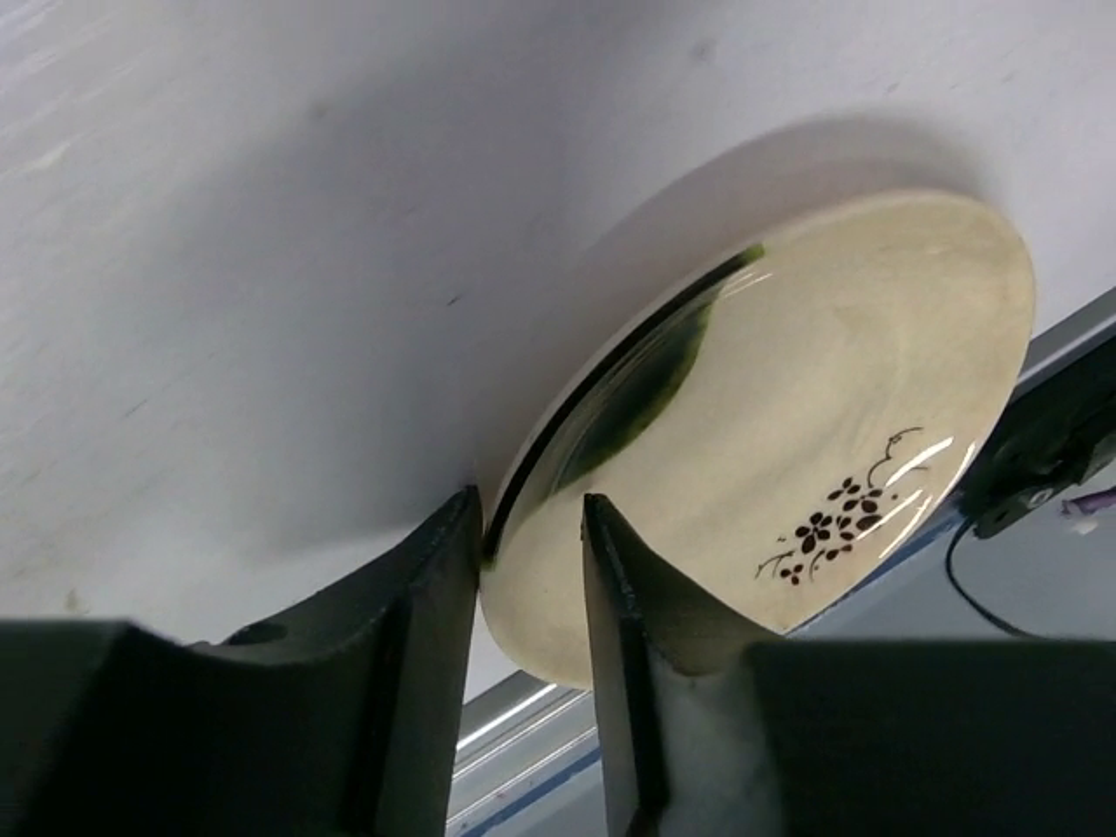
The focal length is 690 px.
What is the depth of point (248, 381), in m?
0.112
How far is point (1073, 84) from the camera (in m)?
0.147
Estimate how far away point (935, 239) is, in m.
0.148
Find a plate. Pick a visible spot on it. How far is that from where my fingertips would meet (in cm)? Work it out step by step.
Where the fingertips would meet: at (528, 504), depth ~ 14.9 cm
Plate: at (776, 422), depth ~ 17.6 cm
Ahead = object depth - fingertip depth = 17.6 - 14.9 = 2.7 cm
Right of the fingertips ~ 6.3 cm
Down from the fingertips ~ -1.8 cm
Straight-line distance = sqrt(ahead**2 + right**2 + down**2) = sqrt(2.7**2 + 6.3**2 + (-1.8)**2) = 7.1 cm
